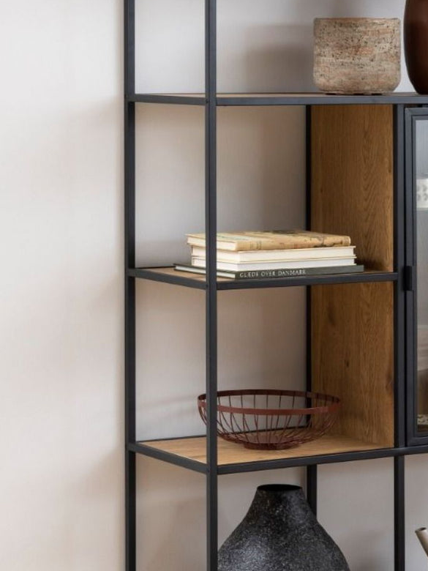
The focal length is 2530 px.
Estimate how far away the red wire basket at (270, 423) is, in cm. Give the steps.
Opposite edges: (216, 415), (336, 415)
Actual size ≈ 25.0 cm
Size in the image = 336 - 216 = 120 px
Distance = focal length · actual size / size in the image = 2530 · 25.0 / 120 = 527.1 cm
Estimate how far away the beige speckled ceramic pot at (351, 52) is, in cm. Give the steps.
Opposite edges: (312, 57), (401, 56)
Actual size ≈ 18.0 cm
Size in the image = √((401 - 312)² + (57 - 56)²) = 89 px
Distance = focal length · actual size / size in the image = 2530 · 18.0 / 89 = 511.7 cm
